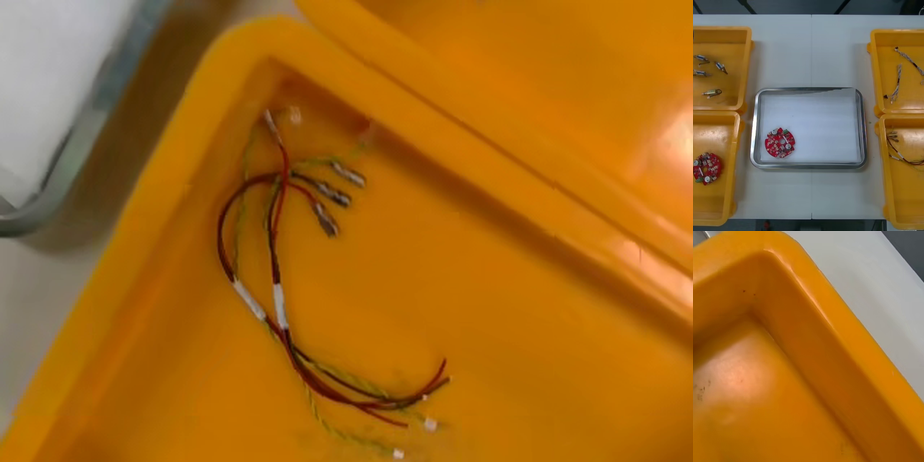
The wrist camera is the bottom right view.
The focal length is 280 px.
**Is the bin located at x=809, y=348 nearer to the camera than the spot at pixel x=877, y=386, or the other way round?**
the spot at pixel x=877, y=386

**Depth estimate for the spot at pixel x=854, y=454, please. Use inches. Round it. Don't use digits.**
seven inches

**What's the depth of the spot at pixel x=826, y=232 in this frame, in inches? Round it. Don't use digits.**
nine inches

